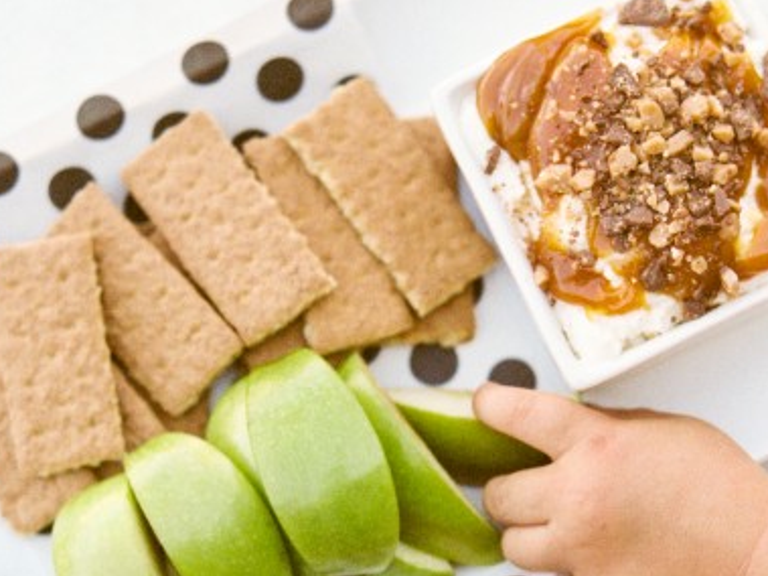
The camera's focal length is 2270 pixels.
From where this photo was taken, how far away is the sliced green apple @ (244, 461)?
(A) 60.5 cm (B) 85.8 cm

(A) 60.5 cm

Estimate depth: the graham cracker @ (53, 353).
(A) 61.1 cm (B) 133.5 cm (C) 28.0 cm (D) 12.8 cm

(A) 61.1 cm

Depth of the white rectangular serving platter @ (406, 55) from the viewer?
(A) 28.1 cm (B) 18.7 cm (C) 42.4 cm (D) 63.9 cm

(D) 63.9 cm

